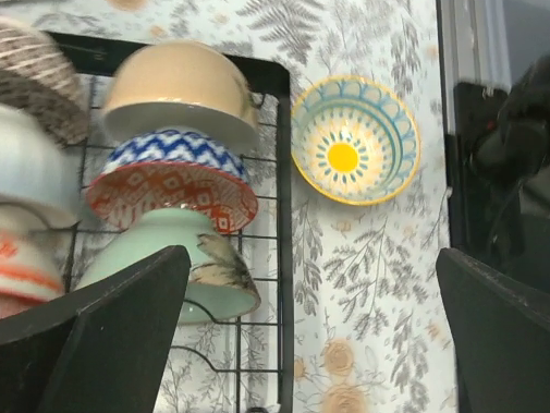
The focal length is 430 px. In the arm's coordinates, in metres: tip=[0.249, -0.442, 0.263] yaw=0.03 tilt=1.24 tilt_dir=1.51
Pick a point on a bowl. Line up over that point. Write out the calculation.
Bowl: at (354, 142)
Going straight down, the gripper lands at: (251, 310)
Gap right in the image: about 0.098 m
Gap up in the image: about 0.171 m
Image right, in the arm's axes = (cos(yaw), sin(yaw)) = (cos(0.03), sin(0.03)) = (1.000, 0.030)
Image up, in the arm's axes = (-sin(yaw), cos(yaw)) = (-0.030, 1.000)
Move = gap right * image right + gap up * image up = 0.098 * (1.000, 0.030) + 0.171 * (-0.030, 1.000) = (0.093, 0.174) m
Goal = tip + move = (0.249, -0.442) + (0.093, 0.174) = (0.342, -0.268) m
Distance to move = sqrt(0.093^2 + 0.174^2) = 0.197 m
Lined up to begin with (within 0.02 m)? 0.197 >= 0.02, so no
